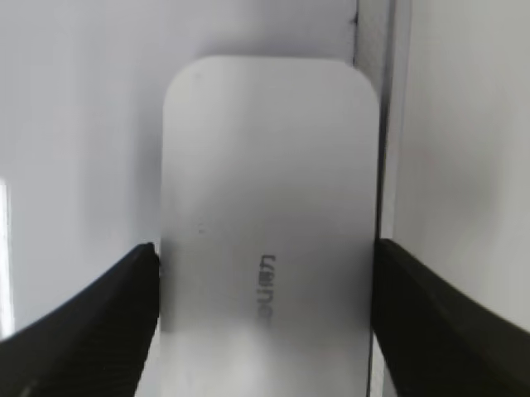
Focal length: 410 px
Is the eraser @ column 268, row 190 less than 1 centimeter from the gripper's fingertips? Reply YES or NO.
NO.
